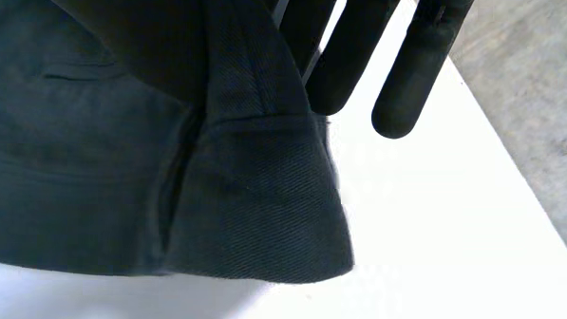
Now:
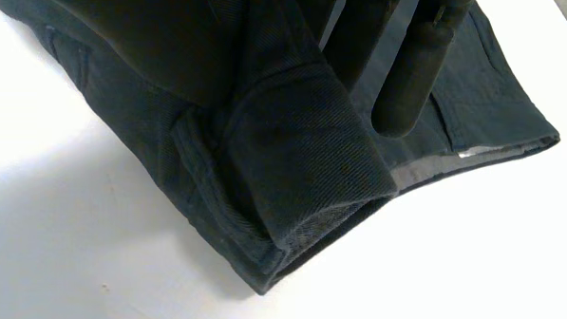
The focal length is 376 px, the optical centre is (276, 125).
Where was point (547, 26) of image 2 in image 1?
[467, 123]
